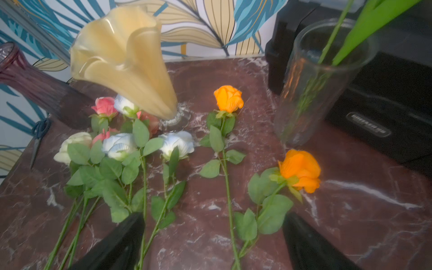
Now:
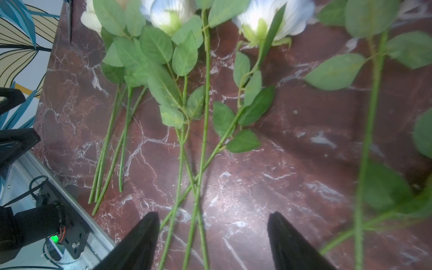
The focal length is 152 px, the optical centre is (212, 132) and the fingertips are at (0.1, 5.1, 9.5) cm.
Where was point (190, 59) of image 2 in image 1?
[133, 173]
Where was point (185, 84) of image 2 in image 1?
[131, 189]
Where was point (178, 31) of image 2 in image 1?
[126, 158]
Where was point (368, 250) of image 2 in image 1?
out of view
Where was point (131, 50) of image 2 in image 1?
[92, 173]
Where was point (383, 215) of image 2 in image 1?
[245, 243]
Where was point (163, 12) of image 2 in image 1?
[117, 152]
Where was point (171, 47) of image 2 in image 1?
[121, 168]
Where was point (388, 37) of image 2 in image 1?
[224, 152]
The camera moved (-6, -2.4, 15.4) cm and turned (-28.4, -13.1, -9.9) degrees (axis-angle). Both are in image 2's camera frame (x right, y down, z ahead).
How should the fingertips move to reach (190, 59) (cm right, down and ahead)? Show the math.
Same point in image 1: (133, 173)
Lens distortion: small, but non-square pixels can throw off triangulation
Depth ≈ 20.7 cm
Right of the camera ≈ -3.0 cm
Down from the camera ≈ -9.3 cm
From the fingertips = (right, down, depth) − fingertips = (-3.0, -9.3, 20.7) − (0.1, 5.1, 9.5) = (-3.1, -14.4, 11.2) cm
If I closed now, would that point be between the fingertips? no
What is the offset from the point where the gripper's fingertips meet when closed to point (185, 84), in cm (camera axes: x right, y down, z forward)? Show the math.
Same point in image 1: (131, 189)
Lens distortion: small, but non-square pixels can throw off triangulation
Depth ≈ 21.4 cm
Right of the camera ≈ -3.7 cm
Down from the camera ≈ -6.4 cm
From the fingertips = (right, down, depth) − fingertips = (-3.7, -6.4, 21.4) − (0.1, 5.1, 9.5) = (-3.8, -11.5, 11.9) cm
If I closed now, would that point be between the fingertips? no
